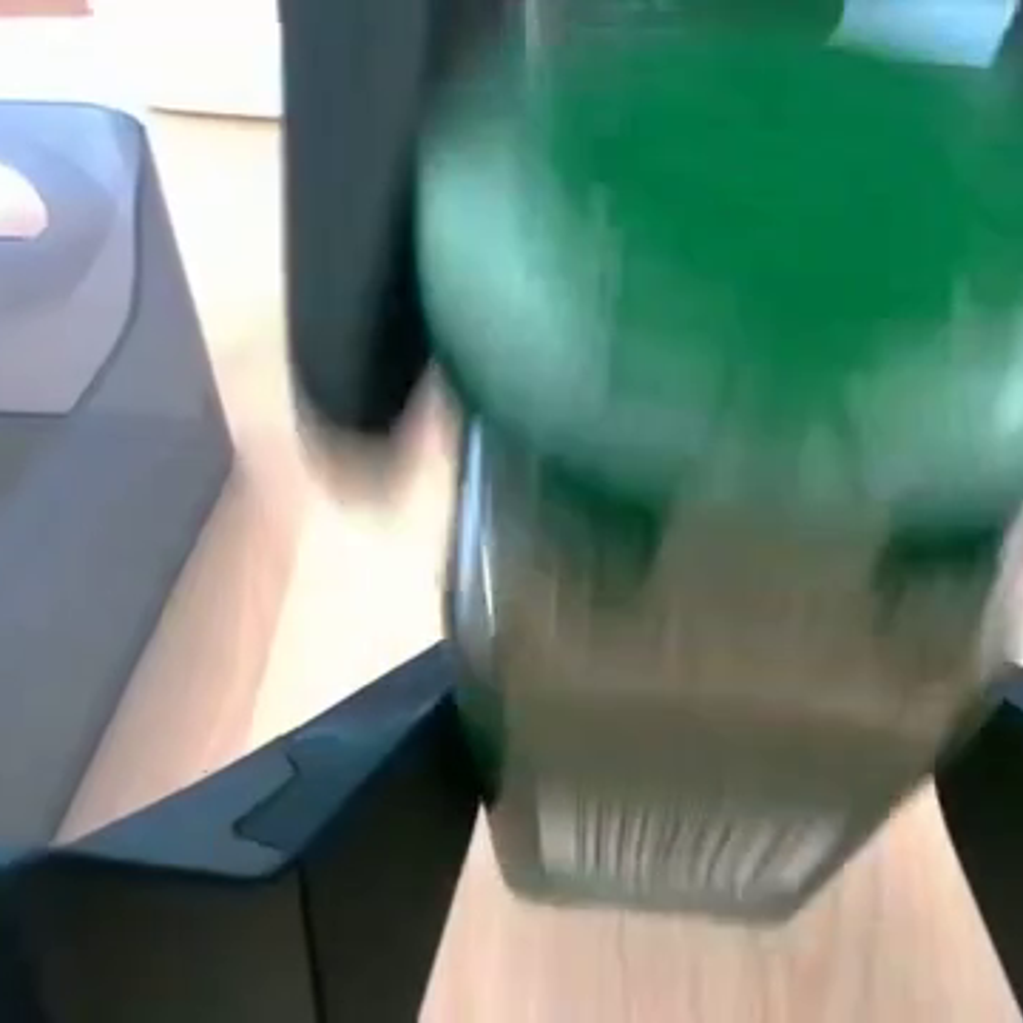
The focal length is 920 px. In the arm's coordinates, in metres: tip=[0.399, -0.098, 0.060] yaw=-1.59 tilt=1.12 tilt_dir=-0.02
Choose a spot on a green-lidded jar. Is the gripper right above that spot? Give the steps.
Green-lidded jar: pixel (808, 265)
Going straight down, the gripper lands at: (687, 912)
Offset right in the image ≈ 0.000 m
Offset up in the image ≈ -0.019 m (measured parallel to the ground, though from here the point appears above the landing spot)
Image right, in the arm's axes = (cos(yaw), sin(yaw)) = (cos(-1.59), sin(-1.59)) = (-0.019, -1.000)
Image up, in the arm's axes = (-sin(yaw), cos(yaw)) = (1.000, -0.019)
Move = offset right × image right + offset up × image up = 0.000 × (-0.019, -1.000) + (-0.019) × (1.000, -0.019) = (-0.019, 0.000) m
Goal = tip + move = (0.399, -0.098) + (-0.019, 0.000) = (0.380, -0.098) m
Distance to move = √((-0.019)² + 0.000²) = 0.019 m
Lined up (within 0.02 m)? 0.019 < 0.02, so yes
